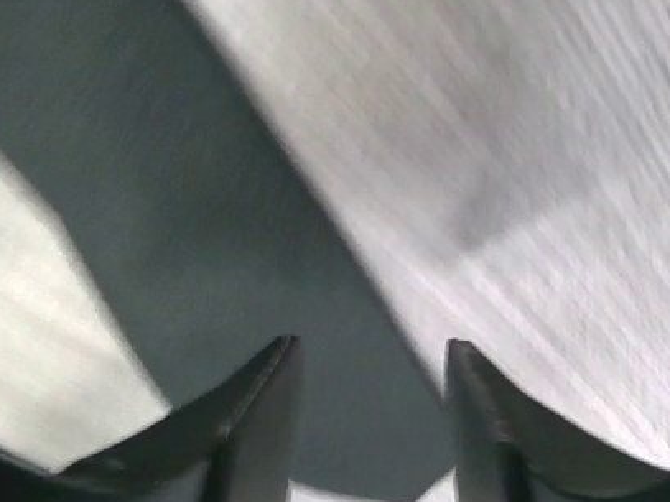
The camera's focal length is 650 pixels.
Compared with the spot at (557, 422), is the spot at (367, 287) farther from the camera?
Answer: yes
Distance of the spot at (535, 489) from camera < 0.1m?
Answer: yes
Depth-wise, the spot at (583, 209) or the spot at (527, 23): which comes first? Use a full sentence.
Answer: Of the spot at (583, 209) and the spot at (527, 23), nearest the camera position is the spot at (527, 23).
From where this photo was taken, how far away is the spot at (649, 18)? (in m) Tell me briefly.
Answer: From the lens, the spot at (649, 18) is about 0.126m away.
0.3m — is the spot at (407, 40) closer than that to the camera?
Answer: yes
